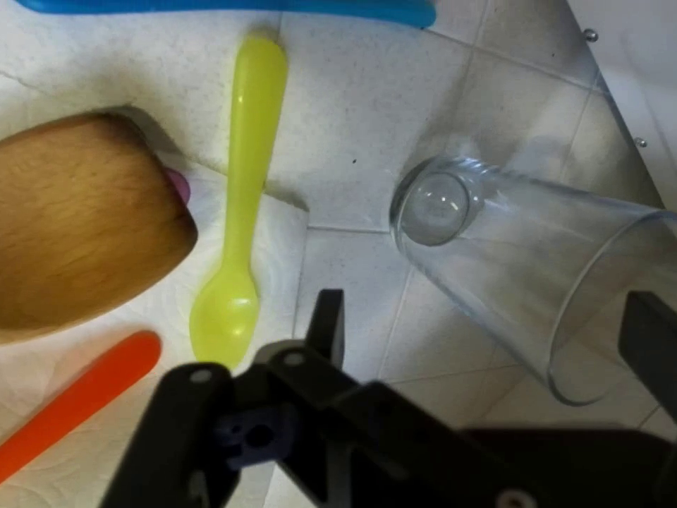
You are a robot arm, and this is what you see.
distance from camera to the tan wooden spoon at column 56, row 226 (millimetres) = 197
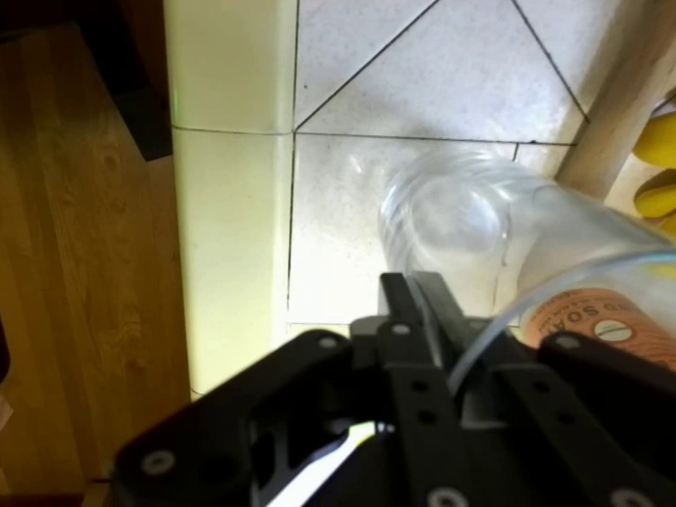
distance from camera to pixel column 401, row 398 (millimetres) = 94
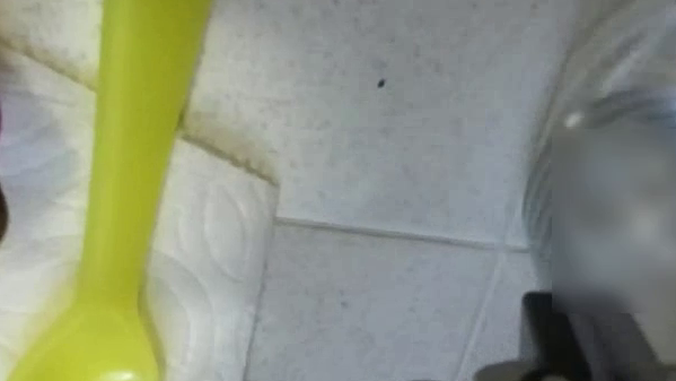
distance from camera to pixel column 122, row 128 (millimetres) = 168
